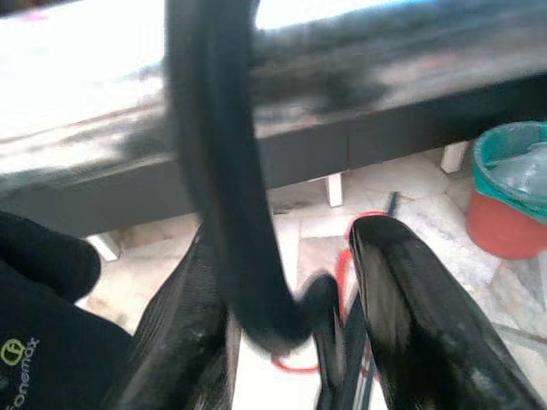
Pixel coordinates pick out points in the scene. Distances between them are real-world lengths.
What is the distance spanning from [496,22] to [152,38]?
0.064 meters

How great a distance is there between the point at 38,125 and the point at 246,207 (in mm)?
55

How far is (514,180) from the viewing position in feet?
2.592

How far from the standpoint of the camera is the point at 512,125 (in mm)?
844

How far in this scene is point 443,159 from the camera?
1116 millimetres

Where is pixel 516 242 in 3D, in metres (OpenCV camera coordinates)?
(0.556, 0.085, 0.803)

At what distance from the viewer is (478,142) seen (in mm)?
836

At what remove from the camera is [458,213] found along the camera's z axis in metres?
1.002

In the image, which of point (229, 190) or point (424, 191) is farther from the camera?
point (424, 191)

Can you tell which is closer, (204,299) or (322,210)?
(204,299)

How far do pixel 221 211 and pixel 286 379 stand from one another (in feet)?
2.722

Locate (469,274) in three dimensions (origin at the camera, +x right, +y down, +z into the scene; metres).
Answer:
(0.492, 0.176, 0.882)

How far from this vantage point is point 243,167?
60mm

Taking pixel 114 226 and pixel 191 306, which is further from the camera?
pixel 114 226

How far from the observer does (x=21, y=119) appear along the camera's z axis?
0.262 feet

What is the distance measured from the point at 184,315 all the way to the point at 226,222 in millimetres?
18

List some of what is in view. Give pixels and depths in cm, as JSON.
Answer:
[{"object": "black hook", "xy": [214, 155], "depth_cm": 5.7}]

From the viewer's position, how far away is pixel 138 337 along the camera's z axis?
0.062m
